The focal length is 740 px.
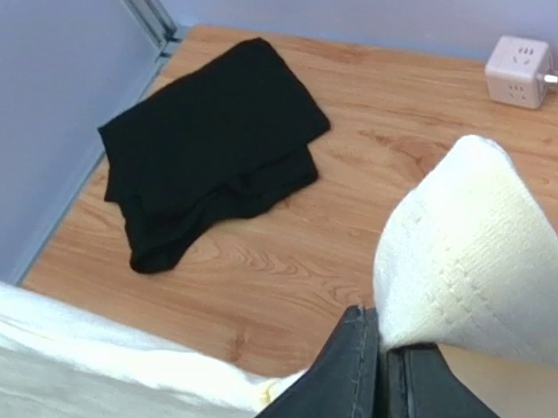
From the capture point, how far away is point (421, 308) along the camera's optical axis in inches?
4.96

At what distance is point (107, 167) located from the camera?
1.012 metres

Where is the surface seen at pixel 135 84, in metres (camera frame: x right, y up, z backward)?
(-0.208, 0.186, -1.158)

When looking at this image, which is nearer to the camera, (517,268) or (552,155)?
(517,268)

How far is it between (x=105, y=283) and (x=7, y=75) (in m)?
0.297

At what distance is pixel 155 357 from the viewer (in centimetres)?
17.2

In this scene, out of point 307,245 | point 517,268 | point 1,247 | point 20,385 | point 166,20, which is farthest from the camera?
point 166,20

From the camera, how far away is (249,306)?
807mm

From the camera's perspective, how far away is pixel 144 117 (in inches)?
39.55

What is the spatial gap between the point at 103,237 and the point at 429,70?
0.448 metres

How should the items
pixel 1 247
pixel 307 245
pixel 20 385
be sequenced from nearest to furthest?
pixel 20 385, pixel 307 245, pixel 1 247

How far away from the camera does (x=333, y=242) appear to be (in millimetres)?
809

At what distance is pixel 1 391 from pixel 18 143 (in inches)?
34.56

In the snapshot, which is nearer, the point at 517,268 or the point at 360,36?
the point at 517,268

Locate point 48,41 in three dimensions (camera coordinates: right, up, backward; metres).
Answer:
(-0.293, 0.216, -1.023)

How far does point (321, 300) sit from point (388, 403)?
2.232 ft

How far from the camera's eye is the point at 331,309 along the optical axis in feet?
2.510

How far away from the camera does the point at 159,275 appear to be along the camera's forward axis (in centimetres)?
87.7

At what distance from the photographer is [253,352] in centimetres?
77.4

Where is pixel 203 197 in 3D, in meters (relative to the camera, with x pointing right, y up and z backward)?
(-0.084, 0.013, -0.888)

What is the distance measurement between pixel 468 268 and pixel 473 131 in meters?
0.721

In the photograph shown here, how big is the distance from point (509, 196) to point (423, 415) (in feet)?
0.179
